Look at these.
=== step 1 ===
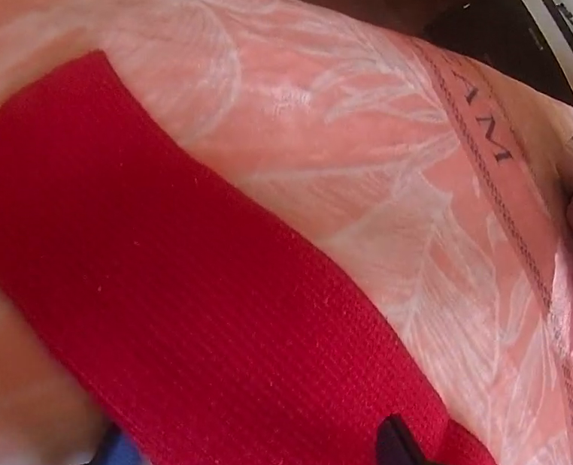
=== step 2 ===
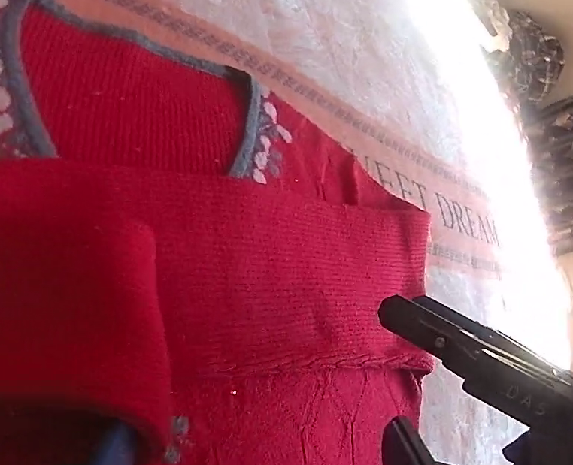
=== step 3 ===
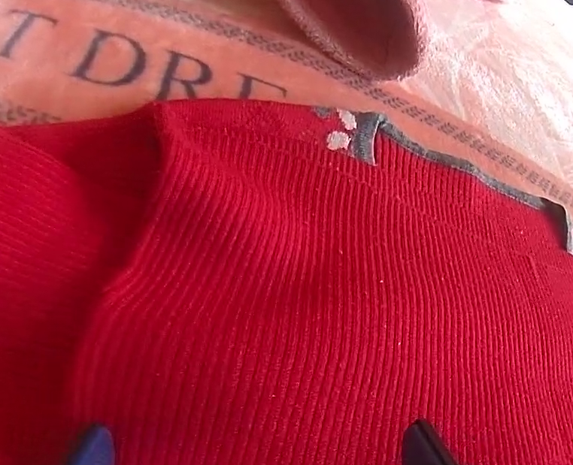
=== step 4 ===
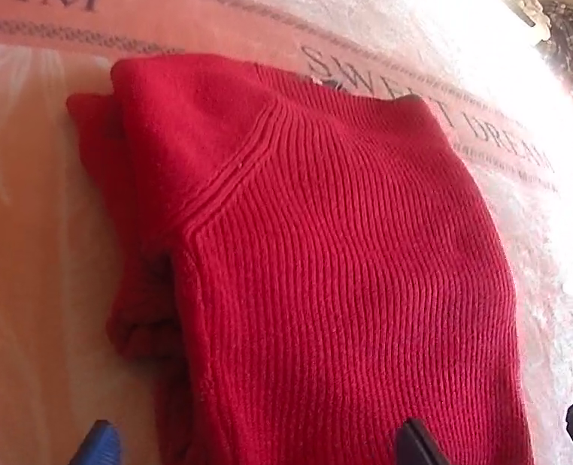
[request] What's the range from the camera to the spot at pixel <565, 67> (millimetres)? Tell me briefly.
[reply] Roughly 1920 mm.
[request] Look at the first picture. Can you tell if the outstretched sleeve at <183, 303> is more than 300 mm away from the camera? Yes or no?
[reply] no
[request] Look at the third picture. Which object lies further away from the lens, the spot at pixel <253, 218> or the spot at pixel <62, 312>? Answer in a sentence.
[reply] The spot at pixel <253, 218> is the more distant one.
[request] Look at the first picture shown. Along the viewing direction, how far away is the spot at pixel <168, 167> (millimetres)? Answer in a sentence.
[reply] That's 147 mm.
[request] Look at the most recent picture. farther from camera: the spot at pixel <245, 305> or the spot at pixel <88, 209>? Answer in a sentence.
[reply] The spot at pixel <88, 209> is the farther one.
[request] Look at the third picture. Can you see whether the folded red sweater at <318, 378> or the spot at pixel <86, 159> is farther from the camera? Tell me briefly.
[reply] the spot at pixel <86, 159>
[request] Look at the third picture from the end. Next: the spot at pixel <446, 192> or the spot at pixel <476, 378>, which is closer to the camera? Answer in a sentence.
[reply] The spot at pixel <476, 378> sits closer.
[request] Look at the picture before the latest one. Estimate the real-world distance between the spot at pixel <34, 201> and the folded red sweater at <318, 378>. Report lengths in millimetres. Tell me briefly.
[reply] Straight line: 116 mm.
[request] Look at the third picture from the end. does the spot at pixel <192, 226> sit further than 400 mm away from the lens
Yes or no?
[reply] no
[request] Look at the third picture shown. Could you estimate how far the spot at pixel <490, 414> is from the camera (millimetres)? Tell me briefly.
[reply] About 161 mm.
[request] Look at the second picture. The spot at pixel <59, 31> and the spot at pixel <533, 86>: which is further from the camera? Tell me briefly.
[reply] The spot at pixel <533, 86>, I'd say.
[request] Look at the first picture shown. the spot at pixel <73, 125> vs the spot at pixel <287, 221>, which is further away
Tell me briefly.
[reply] Probably the spot at pixel <287, 221>.
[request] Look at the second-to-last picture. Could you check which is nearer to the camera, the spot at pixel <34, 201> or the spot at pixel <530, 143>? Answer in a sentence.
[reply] The spot at pixel <34, 201> is closer.
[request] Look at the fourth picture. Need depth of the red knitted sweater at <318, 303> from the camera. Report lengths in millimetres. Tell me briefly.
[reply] About 179 mm from the camera.
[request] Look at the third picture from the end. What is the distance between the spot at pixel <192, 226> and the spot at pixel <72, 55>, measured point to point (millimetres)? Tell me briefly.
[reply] Looks like 114 mm.
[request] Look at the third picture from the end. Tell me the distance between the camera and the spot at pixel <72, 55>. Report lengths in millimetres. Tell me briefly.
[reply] Maybe 213 mm.
